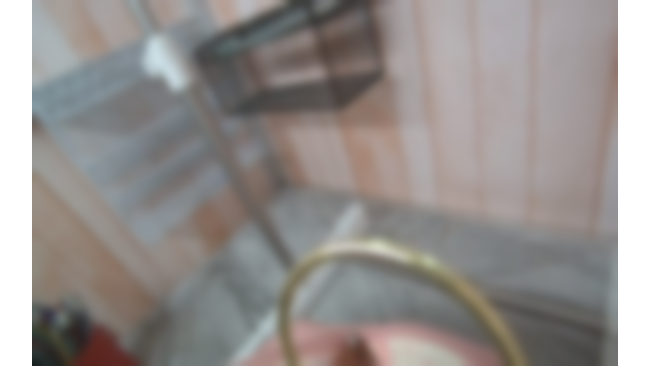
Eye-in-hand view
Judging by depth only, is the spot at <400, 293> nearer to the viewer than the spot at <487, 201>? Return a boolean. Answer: True
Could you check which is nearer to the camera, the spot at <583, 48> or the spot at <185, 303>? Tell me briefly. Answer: The spot at <583, 48>, I think.
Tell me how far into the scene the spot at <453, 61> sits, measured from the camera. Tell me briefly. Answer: Approximately 0.457 meters.
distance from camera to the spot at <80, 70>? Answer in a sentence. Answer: It's 0.505 meters away.
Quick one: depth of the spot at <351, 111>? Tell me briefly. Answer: 0.632 meters.
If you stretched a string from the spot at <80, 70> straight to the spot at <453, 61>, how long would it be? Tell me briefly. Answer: Roughly 0.580 meters in a straight line.
